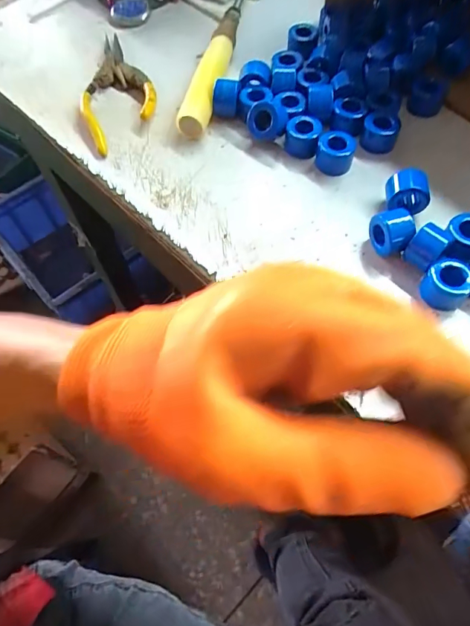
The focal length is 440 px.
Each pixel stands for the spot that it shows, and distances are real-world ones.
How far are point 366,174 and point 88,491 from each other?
85.6cm

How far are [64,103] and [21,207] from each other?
0.66m

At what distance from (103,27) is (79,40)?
3.5 centimetres

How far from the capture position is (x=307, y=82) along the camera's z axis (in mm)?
374

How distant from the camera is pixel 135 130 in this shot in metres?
0.36

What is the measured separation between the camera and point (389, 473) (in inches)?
4.87

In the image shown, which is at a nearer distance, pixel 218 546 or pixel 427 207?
pixel 427 207

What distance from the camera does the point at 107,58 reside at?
40.3 centimetres

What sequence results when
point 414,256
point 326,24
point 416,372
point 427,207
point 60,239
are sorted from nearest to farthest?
point 416,372, point 414,256, point 427,207, point 326,24, point 60,239

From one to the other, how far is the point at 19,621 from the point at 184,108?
0.39m

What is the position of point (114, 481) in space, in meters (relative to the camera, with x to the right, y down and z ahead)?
(-0.253, 0.354, 0.925)

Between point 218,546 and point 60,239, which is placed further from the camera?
point 60,239

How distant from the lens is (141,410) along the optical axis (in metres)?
0.16

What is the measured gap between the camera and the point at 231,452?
13.2 cm

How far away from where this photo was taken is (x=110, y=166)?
342mm

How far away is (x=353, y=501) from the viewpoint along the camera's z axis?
0.423 feet

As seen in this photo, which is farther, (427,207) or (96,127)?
(96,127)

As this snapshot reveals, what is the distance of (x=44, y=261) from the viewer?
1.04m

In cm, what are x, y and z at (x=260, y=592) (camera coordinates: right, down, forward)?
(4.8, 52.0, 81.7)

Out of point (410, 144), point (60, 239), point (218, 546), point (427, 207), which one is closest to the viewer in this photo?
point (427, 207)

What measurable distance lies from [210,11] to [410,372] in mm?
639

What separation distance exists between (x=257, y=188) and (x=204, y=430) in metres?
0.23

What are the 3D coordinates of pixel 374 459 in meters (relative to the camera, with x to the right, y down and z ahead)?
(0.040, 0.042, 0.125)
